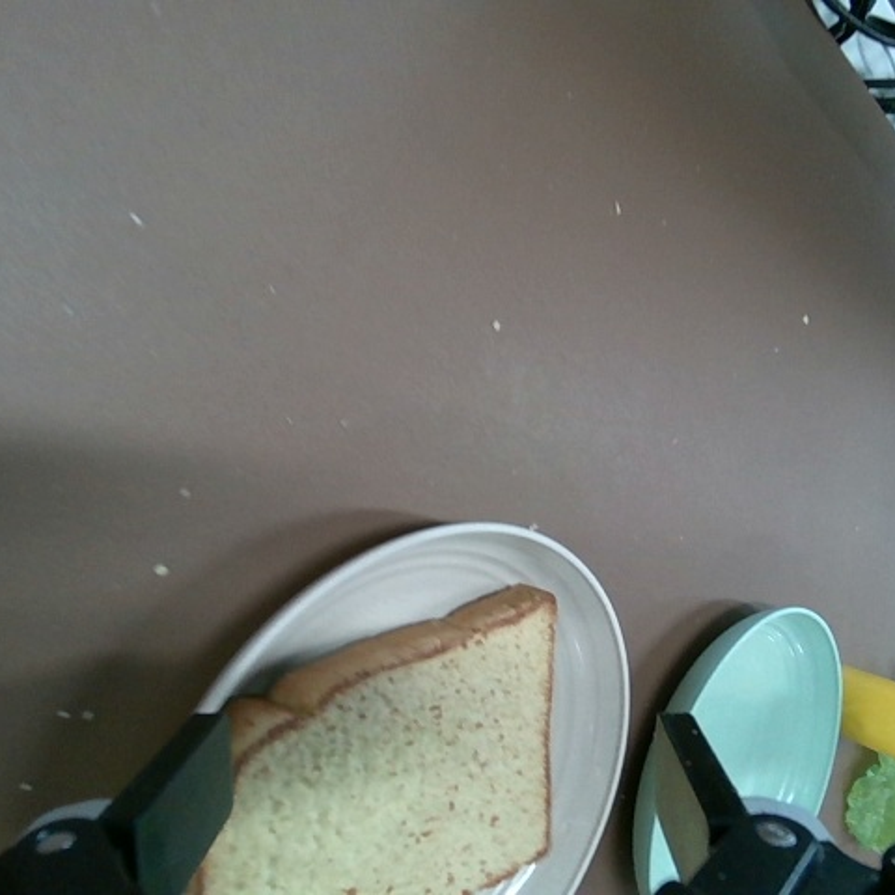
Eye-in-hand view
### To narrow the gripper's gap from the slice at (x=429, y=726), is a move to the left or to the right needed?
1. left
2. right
1. left

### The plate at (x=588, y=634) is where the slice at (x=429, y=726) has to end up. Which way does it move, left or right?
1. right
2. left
1. right

